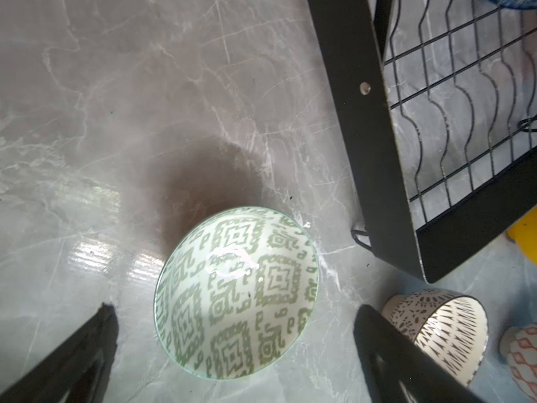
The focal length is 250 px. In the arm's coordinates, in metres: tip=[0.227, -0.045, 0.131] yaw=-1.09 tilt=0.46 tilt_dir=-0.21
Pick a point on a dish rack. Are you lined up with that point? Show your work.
Dish rack: pixel (464, 81)
Spot straight below the gripper: (195, 234)
Offset right in the picture ≈ 0.302 m
Offset up in the picture ≈ 0.131 m
Picture right, in the arm's axes = (cos(yaw), sin(yaw)) = (cos(-1.09), sin(-1.09)) = (0.462, -0.887)
Picture up, in the arm's axes = (-sin(yaw), cos(yaw)) = (0.887, 0.462)
Move = offset right * picture right + offset up * picture up = 0.302 * (0.462, -0.887) + 0.131 * (0.887, 0.462) = (0.256, -0.207) m
Goal = tip + move = (0.227, -0.045) + (0.256, -0.207) = (0.483, -0.252) m
Length of the move = sqrt(0.256^2 + (-0.207)^2) = 0.329 m
Lined up (within 0.02 m)? 0.329 >= 0.02, so no
